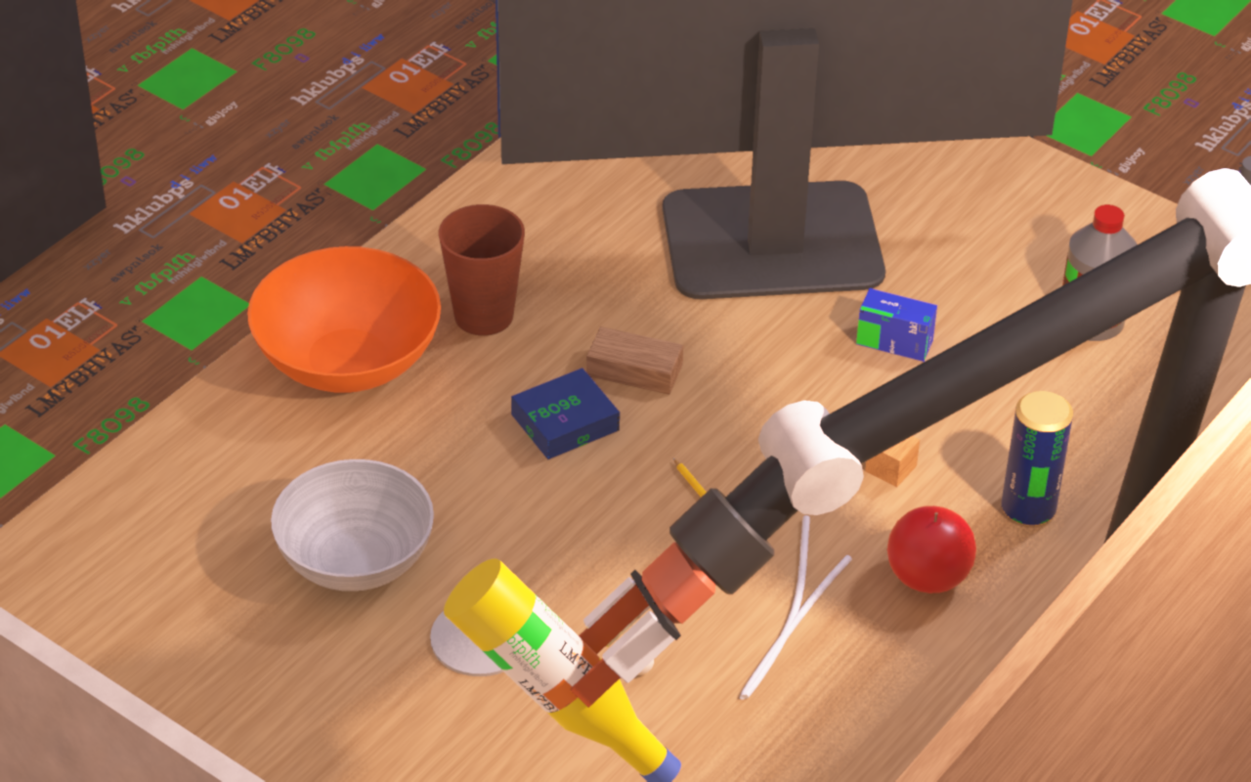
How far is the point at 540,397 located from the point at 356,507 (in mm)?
221

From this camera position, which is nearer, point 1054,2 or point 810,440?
point 810,440

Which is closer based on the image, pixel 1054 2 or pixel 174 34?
pixel 1054 2

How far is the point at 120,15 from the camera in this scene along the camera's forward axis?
4467mm

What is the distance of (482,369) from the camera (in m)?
2.832

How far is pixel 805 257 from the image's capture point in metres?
2.947

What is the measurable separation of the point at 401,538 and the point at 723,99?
0.559m

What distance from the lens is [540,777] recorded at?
8.078 feet

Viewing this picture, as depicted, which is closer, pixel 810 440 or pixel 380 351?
pixel 810 440

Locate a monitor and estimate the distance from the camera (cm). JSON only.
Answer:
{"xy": [771, 109], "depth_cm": 281.6}

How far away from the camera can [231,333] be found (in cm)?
393.9

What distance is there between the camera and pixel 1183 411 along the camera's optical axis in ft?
7.375

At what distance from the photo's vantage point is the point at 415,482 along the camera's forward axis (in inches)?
103.91

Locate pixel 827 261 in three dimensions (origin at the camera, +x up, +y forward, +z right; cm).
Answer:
(13.4, 294.3, 21.0)

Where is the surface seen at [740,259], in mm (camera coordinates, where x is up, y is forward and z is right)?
(137, 2943, 119)

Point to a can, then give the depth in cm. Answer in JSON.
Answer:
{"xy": [1036, 457], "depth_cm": 262.0}

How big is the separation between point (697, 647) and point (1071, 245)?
595mm

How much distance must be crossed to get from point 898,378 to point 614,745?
1.201 feet

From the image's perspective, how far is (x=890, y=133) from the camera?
2.887 meters
